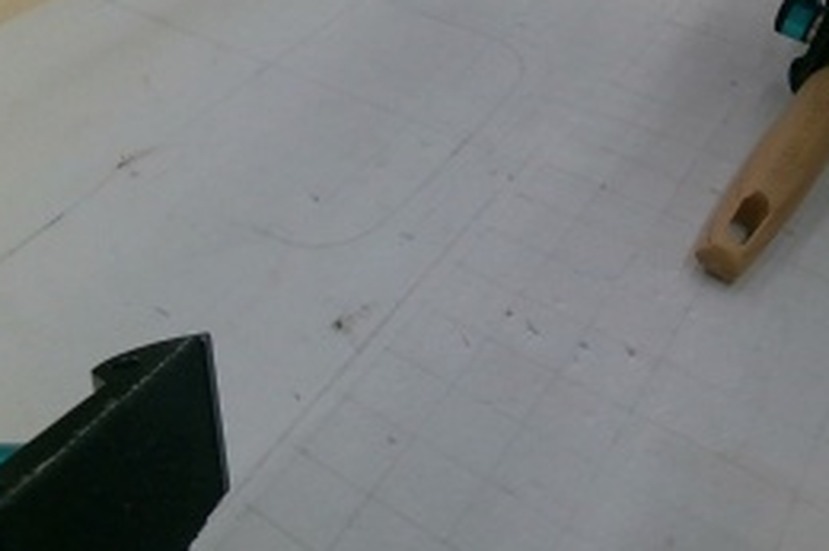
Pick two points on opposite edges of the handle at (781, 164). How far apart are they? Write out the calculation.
Physical span ≈ 2.2 cm
Edge pixels: (758, 149), (811, 184)
Span in the image = √((811 − 758)² + (184 − 149)²) = 64 px
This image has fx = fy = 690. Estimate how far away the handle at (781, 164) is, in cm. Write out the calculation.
Depth = focal length × physical span ÷ span in the image = 690 × 2.2 ÷ 64 = 23.7 cm
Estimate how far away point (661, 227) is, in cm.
24.2
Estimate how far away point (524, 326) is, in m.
0.216
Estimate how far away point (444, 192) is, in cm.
25.2
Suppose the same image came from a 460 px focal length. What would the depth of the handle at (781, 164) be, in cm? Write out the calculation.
Depth = focal length × physical span ÷ span in the image = 460 × 2.2 ÷ 64 = 15.8 cm
